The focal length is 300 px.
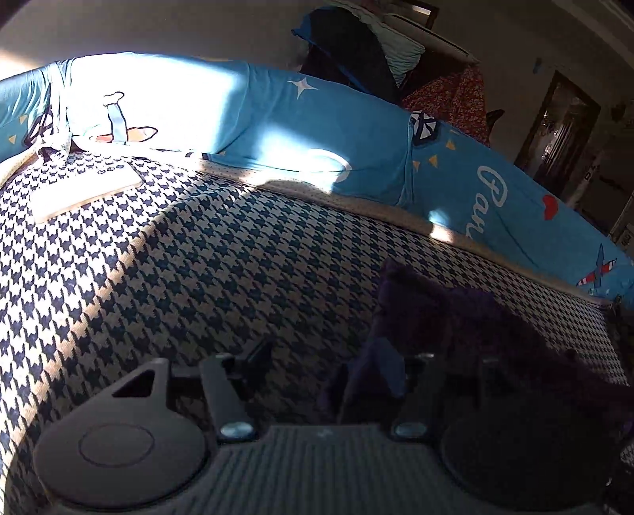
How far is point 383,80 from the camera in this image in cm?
106.4

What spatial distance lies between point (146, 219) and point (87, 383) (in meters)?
0.201

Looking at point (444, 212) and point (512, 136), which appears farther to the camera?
point (512, 136)

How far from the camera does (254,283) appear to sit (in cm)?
28.3

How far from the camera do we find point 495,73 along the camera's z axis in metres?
2.632

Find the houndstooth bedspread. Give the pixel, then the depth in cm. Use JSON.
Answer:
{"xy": [198, 258], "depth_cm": 28.1}

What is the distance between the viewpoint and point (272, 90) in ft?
1.267

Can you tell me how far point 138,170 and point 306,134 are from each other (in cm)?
26.2

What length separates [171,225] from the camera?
0.294 meters

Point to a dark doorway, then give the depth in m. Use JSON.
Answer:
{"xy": [555, 131], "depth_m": 2.902}

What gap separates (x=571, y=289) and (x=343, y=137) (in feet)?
2.098

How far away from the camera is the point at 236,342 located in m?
0.231

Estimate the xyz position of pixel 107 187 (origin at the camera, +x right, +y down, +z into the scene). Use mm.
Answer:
(-286, -113, 300)

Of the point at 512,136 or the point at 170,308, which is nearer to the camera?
the point at 170,308

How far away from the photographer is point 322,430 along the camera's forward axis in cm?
6.0

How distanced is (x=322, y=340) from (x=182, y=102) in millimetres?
422

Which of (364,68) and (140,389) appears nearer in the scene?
(140,389)

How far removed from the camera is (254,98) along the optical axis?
1.275ft

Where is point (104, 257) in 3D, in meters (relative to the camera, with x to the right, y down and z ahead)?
(-0.217, -0.016, 0.233)
